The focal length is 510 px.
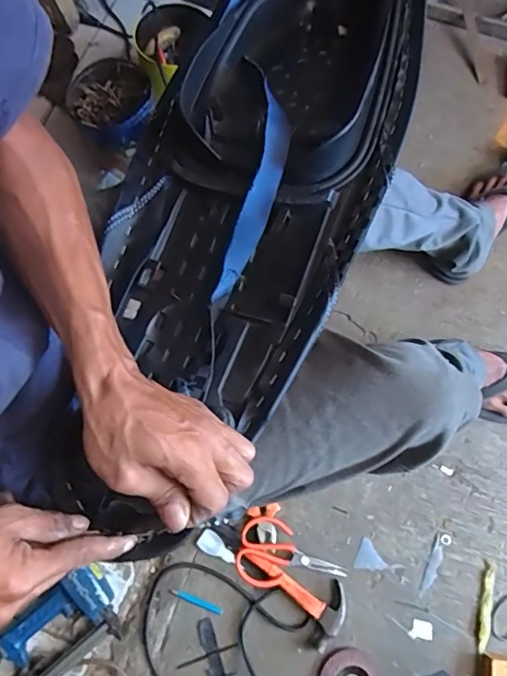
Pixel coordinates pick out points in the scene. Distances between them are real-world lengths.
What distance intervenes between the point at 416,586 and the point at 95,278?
71.6 centimetres

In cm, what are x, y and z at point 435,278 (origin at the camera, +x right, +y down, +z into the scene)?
(33.5, -11.1, 94.3)

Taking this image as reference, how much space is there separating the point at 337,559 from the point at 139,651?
0.333 metres

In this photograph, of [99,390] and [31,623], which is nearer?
[99,390]

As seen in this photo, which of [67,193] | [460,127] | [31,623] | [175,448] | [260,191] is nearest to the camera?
[175,448]

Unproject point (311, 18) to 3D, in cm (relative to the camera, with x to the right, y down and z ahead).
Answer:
(7.0, -38.6, 60.8)

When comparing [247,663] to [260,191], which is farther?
[247,663]

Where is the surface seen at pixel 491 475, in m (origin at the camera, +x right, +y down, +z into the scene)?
(0.394, 0.226, 0.858)

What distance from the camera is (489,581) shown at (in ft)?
2.677

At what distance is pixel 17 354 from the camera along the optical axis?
35.6 centimetres

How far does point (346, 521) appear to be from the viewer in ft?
2.767

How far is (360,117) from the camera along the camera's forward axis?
47.6 centimetres

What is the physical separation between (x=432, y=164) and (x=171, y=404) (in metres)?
0.869

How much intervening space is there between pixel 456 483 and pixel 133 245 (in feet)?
2.168

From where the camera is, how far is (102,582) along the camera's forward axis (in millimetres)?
805

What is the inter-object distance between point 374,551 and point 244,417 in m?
0.516

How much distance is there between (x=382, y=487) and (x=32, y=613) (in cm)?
56.5

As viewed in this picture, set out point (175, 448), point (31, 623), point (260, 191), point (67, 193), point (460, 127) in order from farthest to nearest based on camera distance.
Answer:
1. point (460, 127)
2. point (31, 623)
3. point (260, 191)
4. point (67, 193)
5. point (175, 448)

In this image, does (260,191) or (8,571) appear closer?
(8,571)

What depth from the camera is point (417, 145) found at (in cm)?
101.8

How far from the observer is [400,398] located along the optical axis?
440 mm

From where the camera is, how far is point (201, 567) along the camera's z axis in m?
0.832

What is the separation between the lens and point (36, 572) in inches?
14.56
